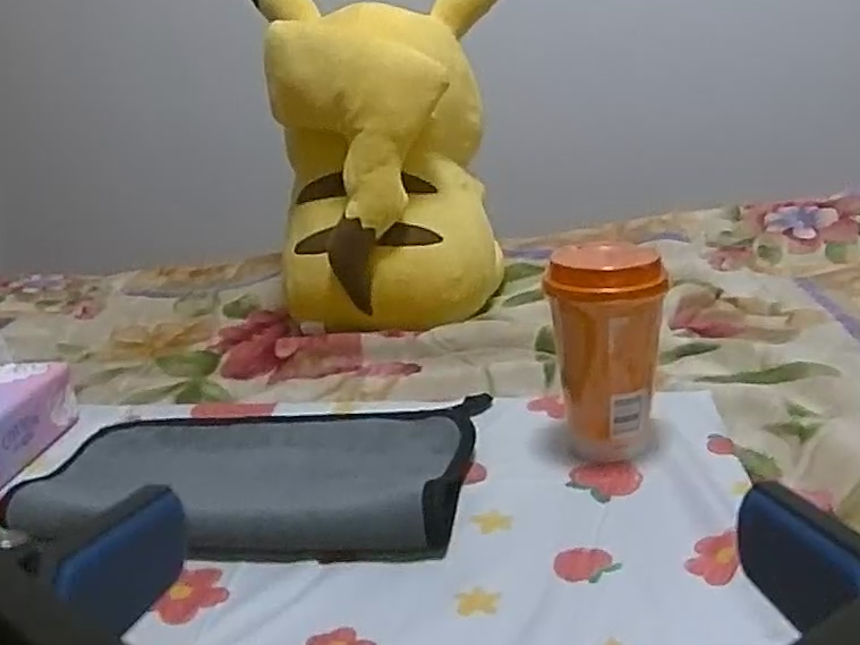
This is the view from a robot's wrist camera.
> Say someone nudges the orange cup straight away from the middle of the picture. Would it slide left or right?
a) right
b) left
a
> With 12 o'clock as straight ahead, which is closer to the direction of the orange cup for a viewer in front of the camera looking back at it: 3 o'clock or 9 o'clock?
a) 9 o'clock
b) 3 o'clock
a
